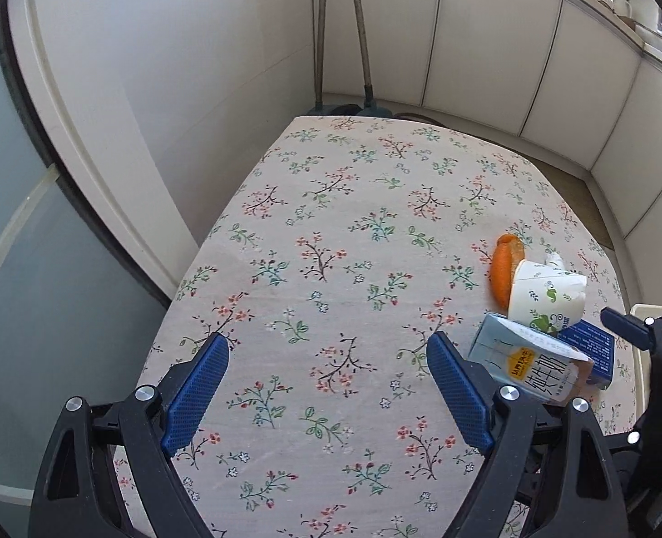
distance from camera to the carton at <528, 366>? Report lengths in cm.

Approx. 18.0 cm.

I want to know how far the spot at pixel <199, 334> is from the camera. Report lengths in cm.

Approx. 24.0 cm.

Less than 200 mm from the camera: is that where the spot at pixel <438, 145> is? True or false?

False.

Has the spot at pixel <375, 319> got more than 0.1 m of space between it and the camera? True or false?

True.

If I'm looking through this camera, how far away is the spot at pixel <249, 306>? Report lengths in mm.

Approx. 256 mm.

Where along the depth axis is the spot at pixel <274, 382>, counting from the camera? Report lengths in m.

Approx. 0.221 m.

